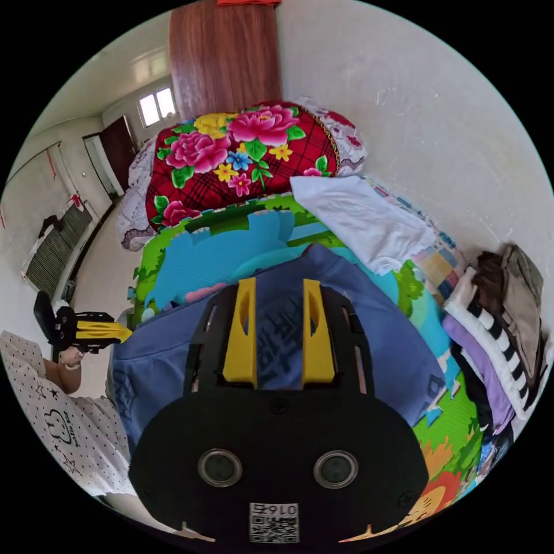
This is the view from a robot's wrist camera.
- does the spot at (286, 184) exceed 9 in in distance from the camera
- Yes.
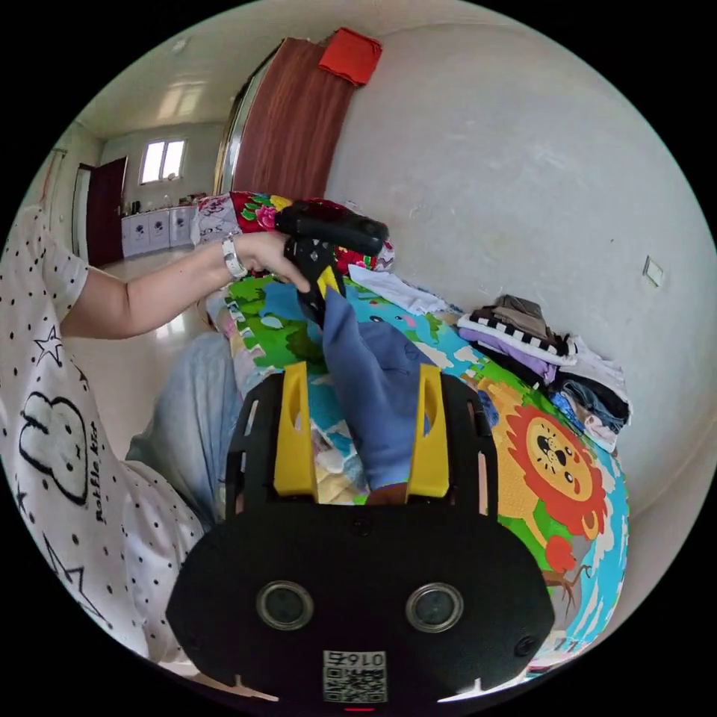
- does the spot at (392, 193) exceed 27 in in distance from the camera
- Yes.
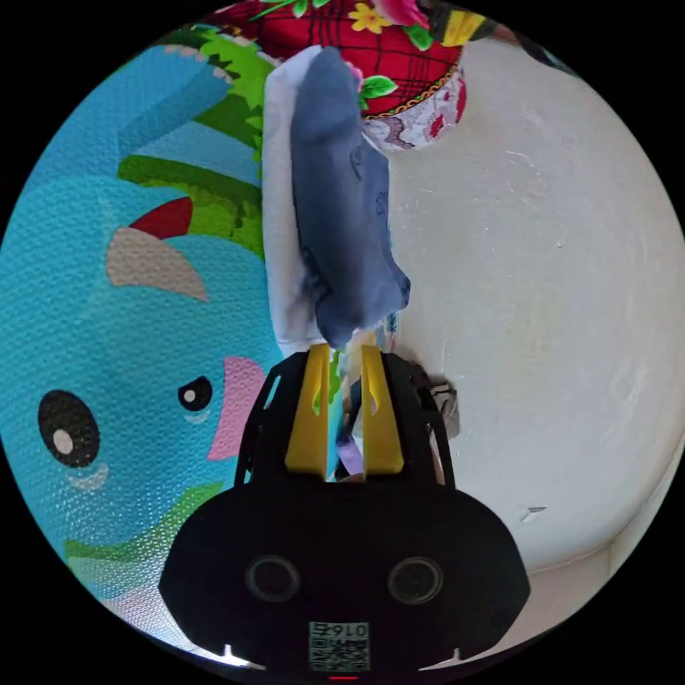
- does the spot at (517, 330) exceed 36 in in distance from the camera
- No.
